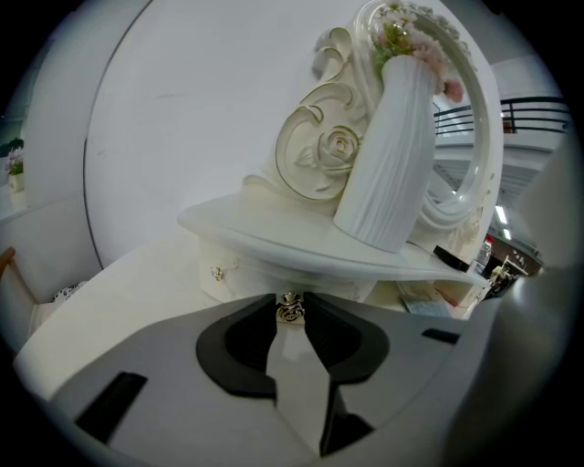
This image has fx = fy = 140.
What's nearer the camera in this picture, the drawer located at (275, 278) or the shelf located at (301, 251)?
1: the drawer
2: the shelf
2
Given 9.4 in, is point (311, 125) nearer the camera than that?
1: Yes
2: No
1
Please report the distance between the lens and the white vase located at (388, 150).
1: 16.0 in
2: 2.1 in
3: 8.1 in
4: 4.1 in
4
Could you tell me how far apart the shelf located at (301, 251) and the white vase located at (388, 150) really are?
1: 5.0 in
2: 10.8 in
1
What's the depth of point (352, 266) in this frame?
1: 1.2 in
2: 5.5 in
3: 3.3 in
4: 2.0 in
3
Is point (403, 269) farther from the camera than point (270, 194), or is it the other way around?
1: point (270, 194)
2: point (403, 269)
1
